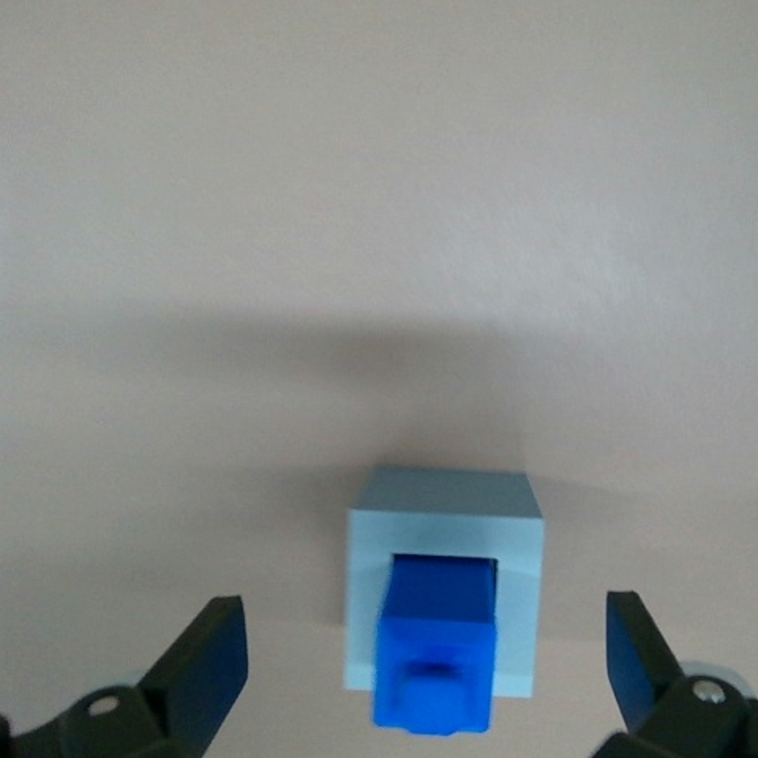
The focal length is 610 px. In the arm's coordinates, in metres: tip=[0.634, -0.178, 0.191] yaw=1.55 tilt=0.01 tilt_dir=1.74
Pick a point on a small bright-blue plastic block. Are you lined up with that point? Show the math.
Small bright-blue plastic block: at (436, 622)
Spot straight below the gripper: (450, 429)
Gap right in the picture ≈ -0.003 m
Gap up in the picture ≈ -0.047 m
Picture right, in the arm's axes = (cos(yaw), sin(yaw)) = (cos(1.55), sin(1.55)) = (0.021, 1.000)
Picture up, in the arm's axes = (-sin(yaw), cos(yaw)) = (-1.000, 0.021)
Move = gap right * picture right + gap up * picture up = -0.003 * (0.021, 1.000) + (-0.047) * (-1.000, 0.021) = (0.047, -0.004) m
Target = tip + move = (0.634, -0.178) + (0.047, -0.004) = (0.681, -0.182) m
Distance to move = sqrt(0.047^2 + (-0.004)^2) = 0.047 m
Lined up (within 0.02 m)? 0.047 >= 0.02, so no
